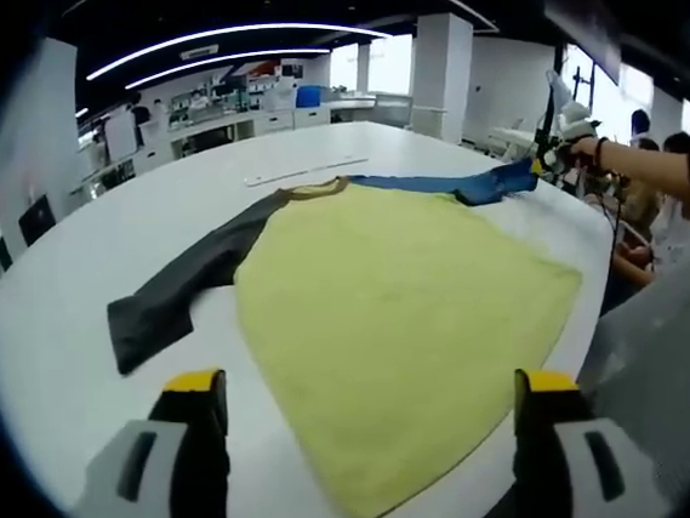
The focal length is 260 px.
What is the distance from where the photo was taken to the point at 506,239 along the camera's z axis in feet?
1.03

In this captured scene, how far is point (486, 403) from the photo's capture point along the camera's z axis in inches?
5.64

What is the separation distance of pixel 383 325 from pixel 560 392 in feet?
0.52

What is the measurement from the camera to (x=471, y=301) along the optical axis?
0.23 m

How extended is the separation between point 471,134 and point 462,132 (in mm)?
181

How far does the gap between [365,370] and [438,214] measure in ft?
0.90

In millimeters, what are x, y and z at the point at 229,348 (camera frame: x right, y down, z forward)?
(-100, 75, 194)

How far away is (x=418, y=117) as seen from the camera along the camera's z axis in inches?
134.61

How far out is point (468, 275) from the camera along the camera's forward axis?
0.26 metres

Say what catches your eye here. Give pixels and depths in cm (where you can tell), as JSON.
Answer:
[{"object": "white table", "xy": [78, 297]}, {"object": "thin white strip", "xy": [302, 171], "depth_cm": 54.0}]

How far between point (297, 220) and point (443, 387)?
0.919ft

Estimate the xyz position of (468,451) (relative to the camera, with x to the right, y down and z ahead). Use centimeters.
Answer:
(7.8, 12.7, 11.7)

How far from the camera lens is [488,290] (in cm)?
23.6

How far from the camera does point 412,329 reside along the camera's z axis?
205 mm

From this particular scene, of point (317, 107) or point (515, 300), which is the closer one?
point (515, 300)

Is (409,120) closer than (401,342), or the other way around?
(401,342)

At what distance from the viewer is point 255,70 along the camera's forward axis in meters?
4.91

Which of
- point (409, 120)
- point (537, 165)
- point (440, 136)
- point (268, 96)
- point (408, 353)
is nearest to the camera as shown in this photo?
point (408, 353)
